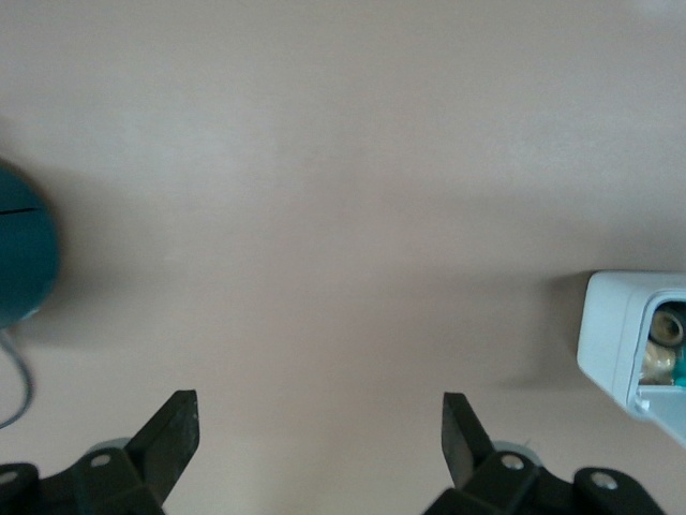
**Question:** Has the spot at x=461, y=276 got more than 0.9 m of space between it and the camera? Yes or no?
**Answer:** No

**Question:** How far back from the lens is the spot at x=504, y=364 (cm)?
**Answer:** About 57.4 cm

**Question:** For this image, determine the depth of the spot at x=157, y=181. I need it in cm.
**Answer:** About 52.1 cm

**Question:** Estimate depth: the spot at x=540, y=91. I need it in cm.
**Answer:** About 49.9 cm

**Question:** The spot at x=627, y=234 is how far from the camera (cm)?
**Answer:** About 53.6 cm

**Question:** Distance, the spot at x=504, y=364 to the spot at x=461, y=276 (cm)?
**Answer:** About 14.3 cm

